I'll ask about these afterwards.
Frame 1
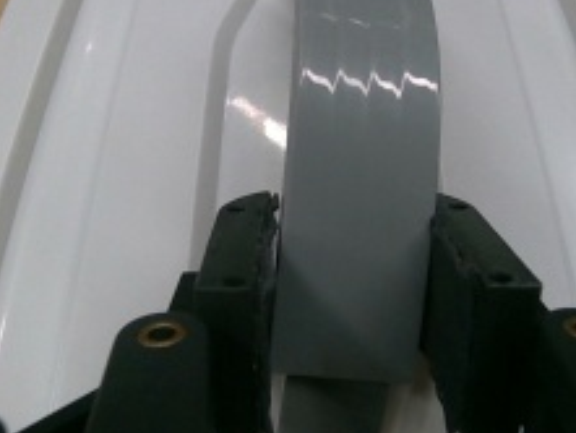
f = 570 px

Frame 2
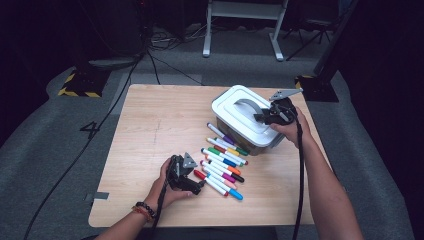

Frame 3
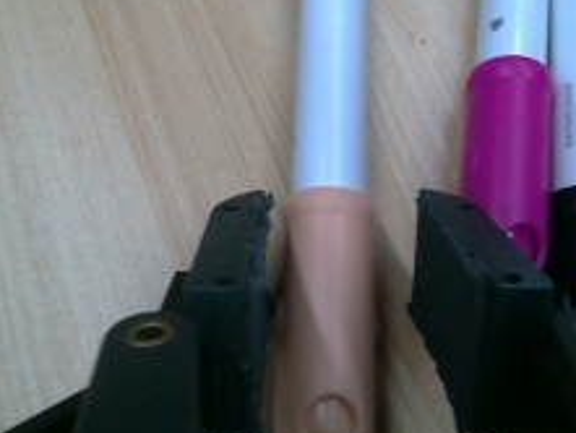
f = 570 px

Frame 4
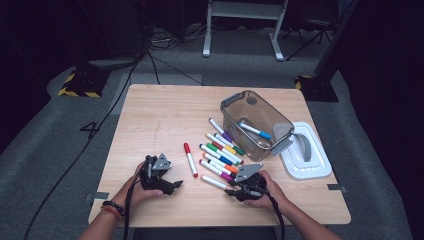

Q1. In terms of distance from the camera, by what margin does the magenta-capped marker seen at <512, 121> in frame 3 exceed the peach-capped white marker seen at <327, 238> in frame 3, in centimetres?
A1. Just about 2.1 cm.

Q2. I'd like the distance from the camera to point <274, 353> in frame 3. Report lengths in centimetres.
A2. The depth is 8.7 cm.

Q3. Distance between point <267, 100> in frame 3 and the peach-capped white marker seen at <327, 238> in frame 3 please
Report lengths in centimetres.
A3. Close to 5.2 cm.

